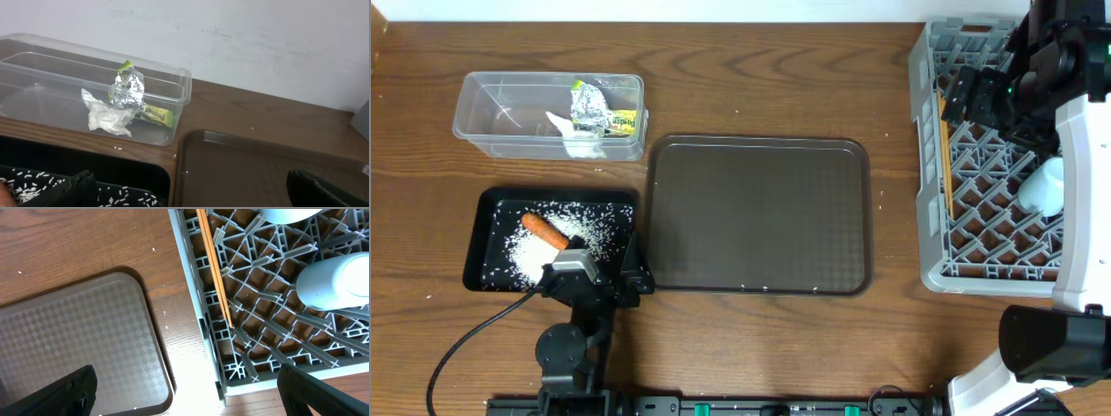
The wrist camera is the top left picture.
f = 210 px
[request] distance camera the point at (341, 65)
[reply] 58.4 centimeters
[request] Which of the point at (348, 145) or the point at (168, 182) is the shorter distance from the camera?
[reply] the point at (168, 182)
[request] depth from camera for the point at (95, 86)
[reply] 29.0 centimeters
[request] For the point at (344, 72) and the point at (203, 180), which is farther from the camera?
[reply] the point at (344, 72)
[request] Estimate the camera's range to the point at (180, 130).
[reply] 39.6 centimeters
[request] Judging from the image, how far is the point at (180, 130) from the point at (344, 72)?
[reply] 54.3 centimeters
